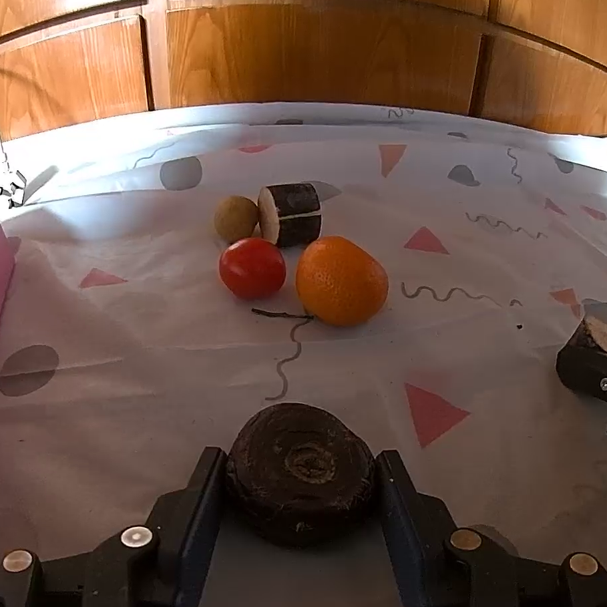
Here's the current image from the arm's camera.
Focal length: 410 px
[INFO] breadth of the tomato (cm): 2.9
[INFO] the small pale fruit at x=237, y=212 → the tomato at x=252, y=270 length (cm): 5.5
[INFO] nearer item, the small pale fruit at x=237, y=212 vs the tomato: tomato
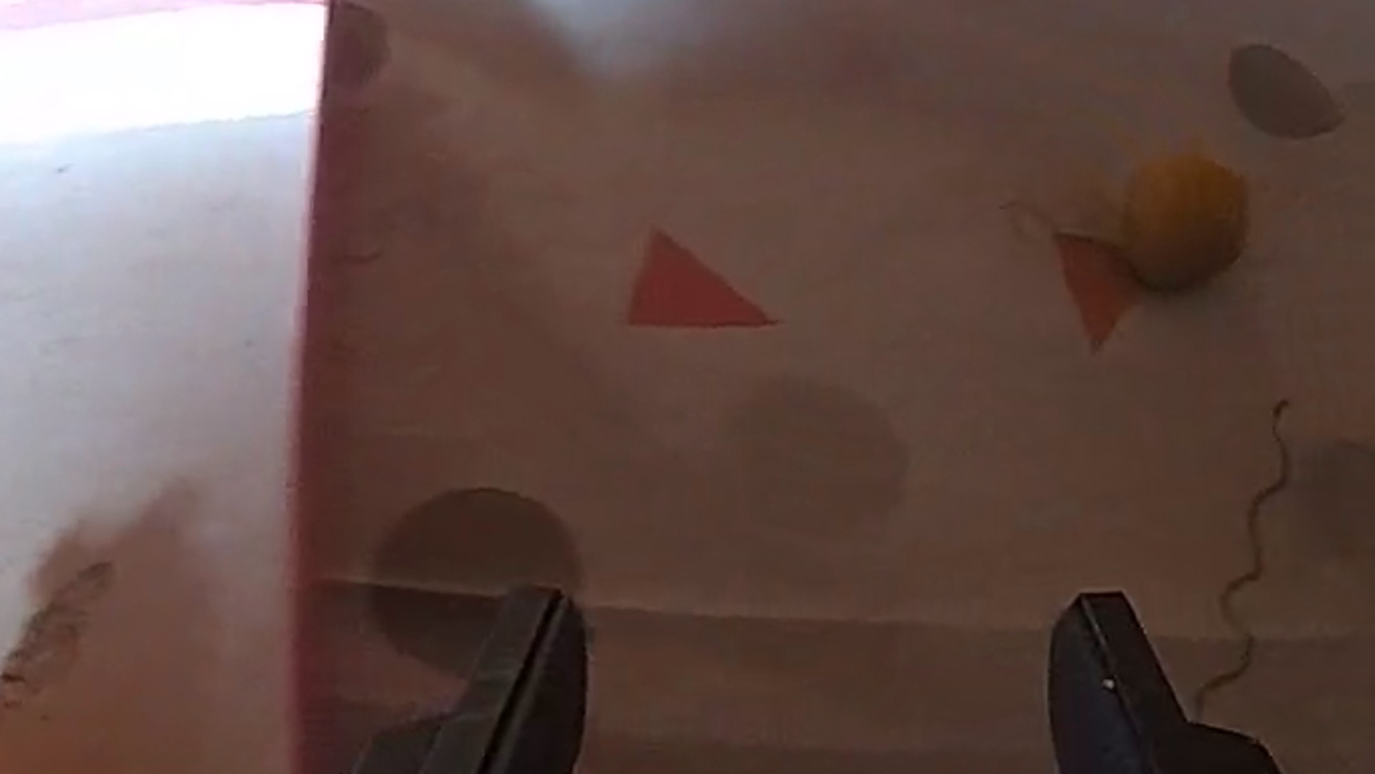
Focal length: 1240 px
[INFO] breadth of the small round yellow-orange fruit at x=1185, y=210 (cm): 2.5
